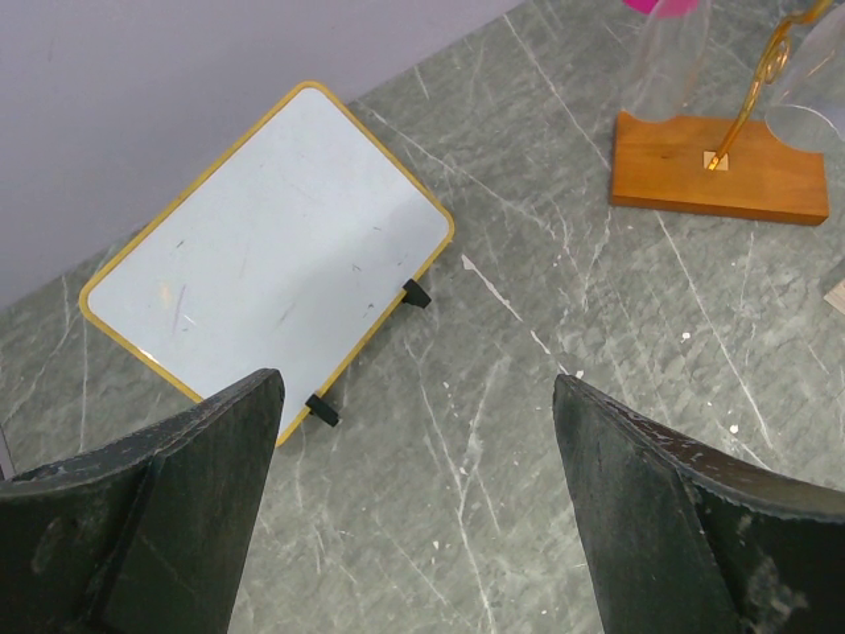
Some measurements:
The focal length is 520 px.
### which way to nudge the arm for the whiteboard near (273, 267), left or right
Left.

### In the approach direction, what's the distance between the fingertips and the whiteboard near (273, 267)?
Approx. 0.260 m.

